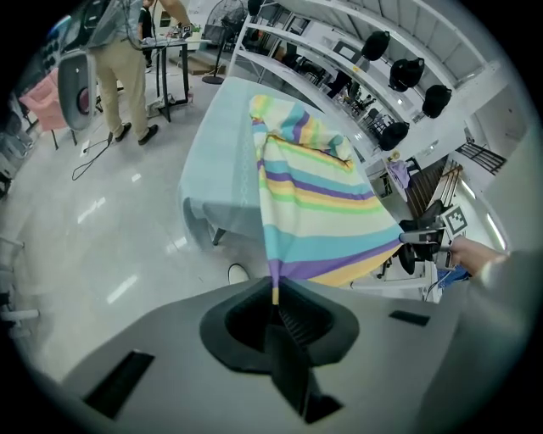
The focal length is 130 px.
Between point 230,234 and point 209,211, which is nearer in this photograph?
point 209,211

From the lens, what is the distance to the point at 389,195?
52.20 inches

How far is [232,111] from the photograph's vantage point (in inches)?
10.78

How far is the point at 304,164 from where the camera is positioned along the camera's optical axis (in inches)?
11.13

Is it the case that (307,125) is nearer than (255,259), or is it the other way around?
(307,125)

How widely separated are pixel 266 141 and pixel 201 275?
0.801 metres

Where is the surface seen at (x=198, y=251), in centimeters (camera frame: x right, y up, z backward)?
(-46.2, -22.0, -71.9)

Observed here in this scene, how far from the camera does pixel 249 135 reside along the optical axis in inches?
10.28

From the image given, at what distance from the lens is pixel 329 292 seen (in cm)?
7.3

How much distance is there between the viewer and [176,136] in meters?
0.867

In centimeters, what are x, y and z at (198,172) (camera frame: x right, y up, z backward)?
(-12.0, 7.1, -18.5)

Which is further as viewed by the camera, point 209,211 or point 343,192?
point 343,192

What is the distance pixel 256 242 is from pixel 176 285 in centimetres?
59.2

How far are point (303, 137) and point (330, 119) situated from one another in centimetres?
51.2

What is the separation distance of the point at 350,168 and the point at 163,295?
3.718 feet

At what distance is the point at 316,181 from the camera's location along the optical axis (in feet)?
0.899

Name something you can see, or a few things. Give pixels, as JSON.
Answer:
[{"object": "loose cable", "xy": [93, 158]}, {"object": "person", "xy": [118, 59]}]

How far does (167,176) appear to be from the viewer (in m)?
0.757
